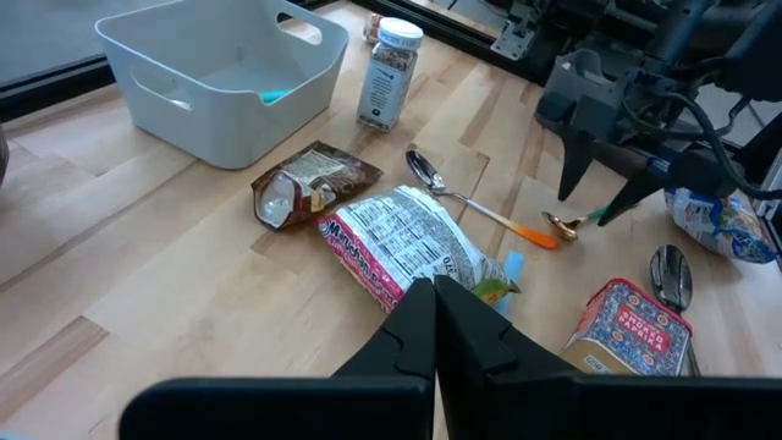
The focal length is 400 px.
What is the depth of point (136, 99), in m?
0.320
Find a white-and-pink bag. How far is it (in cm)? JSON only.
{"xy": [409, 245], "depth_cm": 26.6}
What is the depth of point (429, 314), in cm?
8.1
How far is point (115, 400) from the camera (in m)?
0.208
